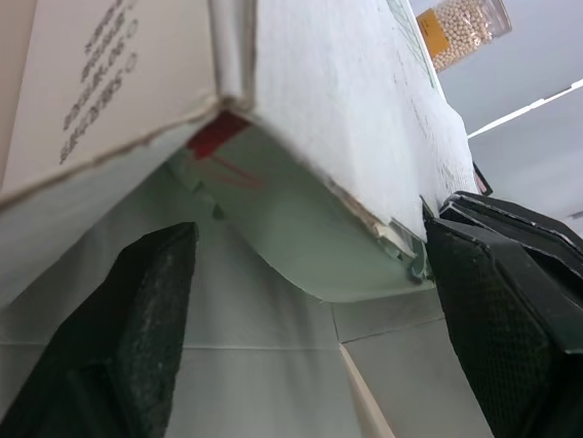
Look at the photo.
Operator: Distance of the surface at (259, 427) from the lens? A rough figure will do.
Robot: About 14 cm.
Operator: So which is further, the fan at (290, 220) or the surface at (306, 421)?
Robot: The surface at (306, 421) is deeper.
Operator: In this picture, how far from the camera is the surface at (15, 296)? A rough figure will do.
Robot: Close to 8 cm.
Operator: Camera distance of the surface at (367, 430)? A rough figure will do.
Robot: Maybe 20 cm.
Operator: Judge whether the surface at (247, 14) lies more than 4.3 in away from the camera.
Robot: nope
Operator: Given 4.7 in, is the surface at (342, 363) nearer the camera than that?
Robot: nope
